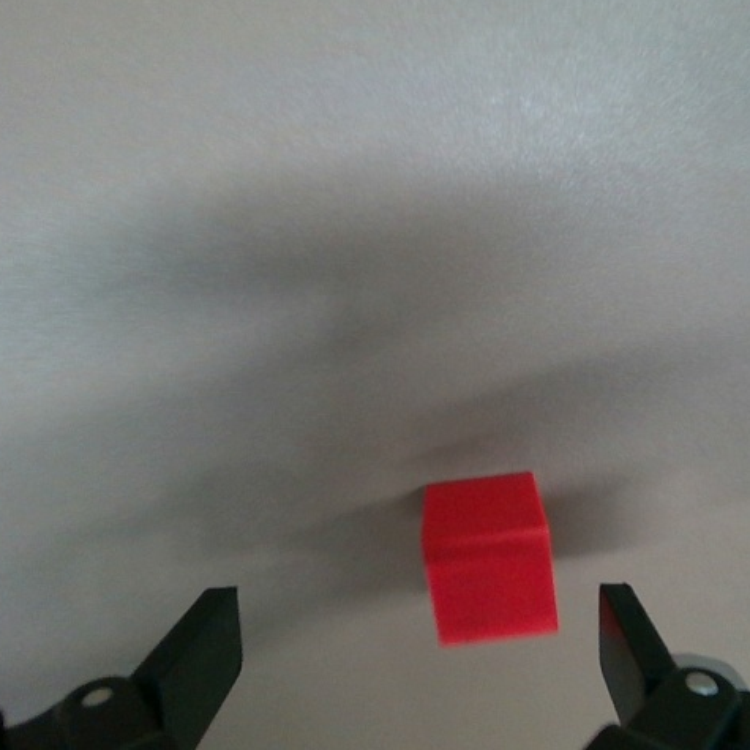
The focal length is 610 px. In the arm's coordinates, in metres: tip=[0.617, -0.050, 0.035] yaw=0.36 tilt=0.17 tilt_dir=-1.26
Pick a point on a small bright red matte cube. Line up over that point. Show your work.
Small bright red matte cube: pixel (490, 555)
Going straight down, the gripper lands at: (420, 585)
Error right in the image ≈ 0.019 m
Error up in the image ≈ 0.009 m
Image right, in the arm's axes = (cos(yaw), sin(yaw)) = (cos(0.36), sin(0.36)) = (0.936, 0.352)
Image up, in the arm's axes = (-sin(yaw), cos(yaw)) = (-0.352, 0.936)
Move = error right × image right + error up × image up = 0.019 × (0.936, 0.352) + 0.009 × (-0.352, 0.936) = (0.015, 0.015) m
Goal = tip + move = (0.617, -0.050) + (0.015, 0.015) = (0.632, -0.035) m
Distance to move = √(0.015² + 0.015²) = 0.021 m
Lined up to begin with (within 0.02 m)? 0.021 ≥ 0.02, so no
